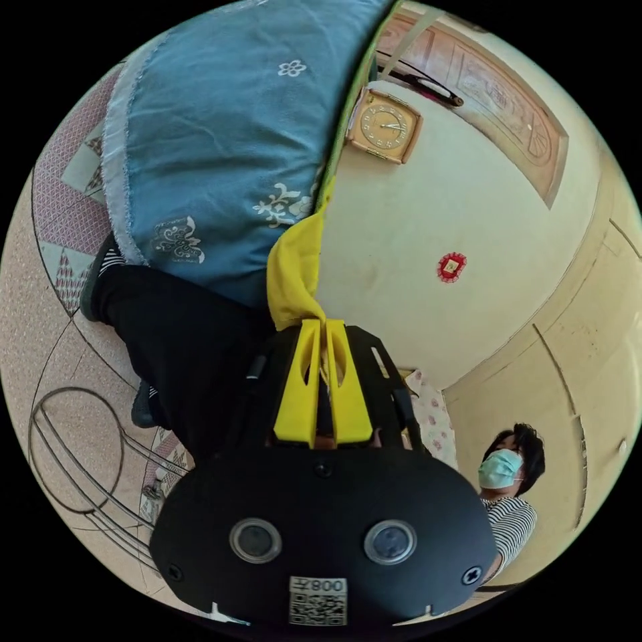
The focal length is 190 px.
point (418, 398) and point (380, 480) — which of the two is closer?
point (380, 480)

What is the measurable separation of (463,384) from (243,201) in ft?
12.612

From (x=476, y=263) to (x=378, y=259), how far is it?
94.5cm

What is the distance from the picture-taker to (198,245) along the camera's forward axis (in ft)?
0.734

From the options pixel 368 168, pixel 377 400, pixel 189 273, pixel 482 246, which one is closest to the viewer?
pixel 377 400

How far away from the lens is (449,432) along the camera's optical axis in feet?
6.394

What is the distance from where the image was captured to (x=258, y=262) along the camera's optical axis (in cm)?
24.7

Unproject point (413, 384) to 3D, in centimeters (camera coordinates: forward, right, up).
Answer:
(231.2, 122.1, -79.0)

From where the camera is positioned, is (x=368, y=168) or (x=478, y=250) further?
(x=478, y=250)

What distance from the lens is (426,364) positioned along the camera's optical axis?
245.9 centimetres

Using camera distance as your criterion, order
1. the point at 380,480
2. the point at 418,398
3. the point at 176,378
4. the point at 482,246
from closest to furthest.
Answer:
the point at 380,480
the point at 176,378
the point at 482,246
the point at 418,398

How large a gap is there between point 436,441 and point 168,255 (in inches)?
106.01

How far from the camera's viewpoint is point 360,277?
150.1cm

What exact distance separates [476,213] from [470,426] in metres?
3.117

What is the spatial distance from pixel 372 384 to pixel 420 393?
268.2 centimetres

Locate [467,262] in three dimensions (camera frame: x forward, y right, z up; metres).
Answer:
(1.300, 1.258, 0.551)

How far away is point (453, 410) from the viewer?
275.2cm

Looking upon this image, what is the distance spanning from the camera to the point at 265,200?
0.181 m

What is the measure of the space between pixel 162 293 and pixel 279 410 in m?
0.305

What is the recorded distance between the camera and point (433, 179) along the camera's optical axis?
2.921 ft

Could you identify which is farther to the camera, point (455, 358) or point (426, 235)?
point (455, 358)

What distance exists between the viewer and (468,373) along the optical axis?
269.9 cm

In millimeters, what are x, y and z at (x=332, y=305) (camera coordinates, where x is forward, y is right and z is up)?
(1743, 86, 184)
